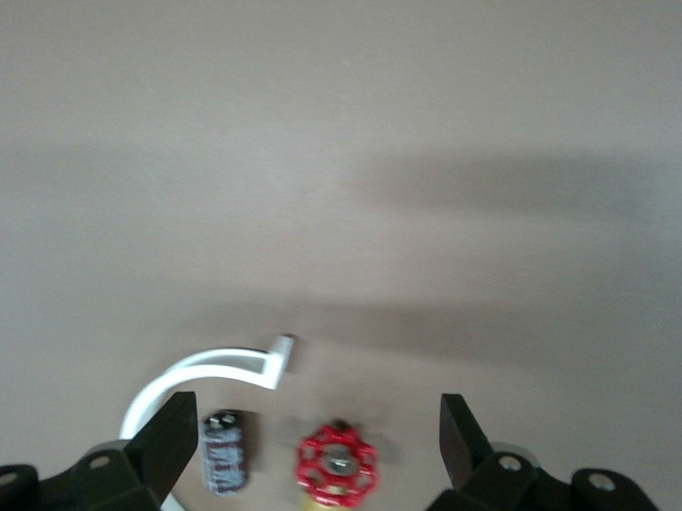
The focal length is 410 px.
Say how far the tool tip is from the red valve. Roughly is fine. Say it as you would aloud.
ten centimetres
In the camera's picture, would you move the gripper up or down to point at the dark electrolytic capacitor?
down
L/R offset to the dark electrolytic capacitor from the tips? Roughly is fine. Say it as you would aloud.
left seven centimetres
Along the approach direction, how far must the gripper still advance to reach the dark electrolytic capacitor? Roughly is fine. Say it as you would aloud.
nine centimetres
